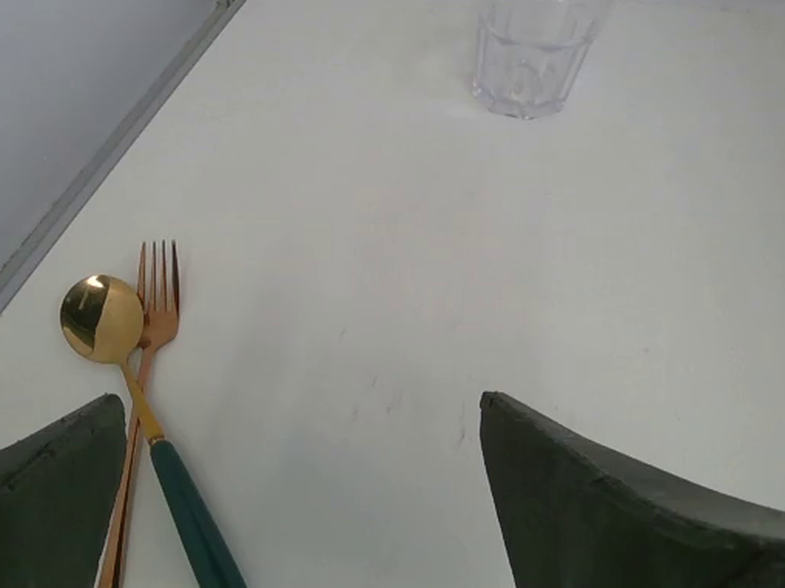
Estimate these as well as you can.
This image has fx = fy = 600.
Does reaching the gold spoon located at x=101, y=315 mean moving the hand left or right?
left

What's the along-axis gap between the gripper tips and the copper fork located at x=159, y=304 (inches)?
about 5.3 in

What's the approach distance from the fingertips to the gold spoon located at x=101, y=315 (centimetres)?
about 10.9 cm

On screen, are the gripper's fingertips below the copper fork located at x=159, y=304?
yes

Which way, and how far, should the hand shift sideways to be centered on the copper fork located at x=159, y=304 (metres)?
left by 0.076 m

